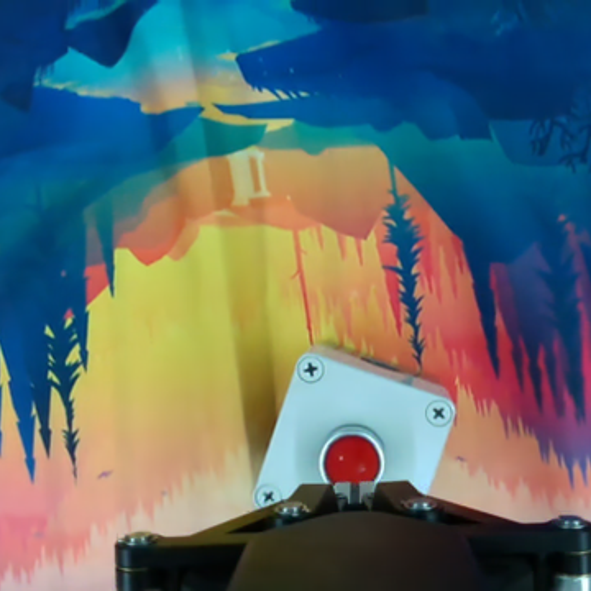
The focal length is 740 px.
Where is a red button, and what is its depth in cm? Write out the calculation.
Location: (352, 458)
Edge pixels: (323, 460), (379, 457)
Size in the image = sqrt((379 - 323)**2 + (460 - 457)**2) = 56 px
True size ~ 2.4 cm
Distance = focal length * true size / size in the image = 740 * 2.4 / 56 = 31.7 cm
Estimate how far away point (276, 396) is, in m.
0.41
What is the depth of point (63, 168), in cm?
40.6
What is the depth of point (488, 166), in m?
0.40
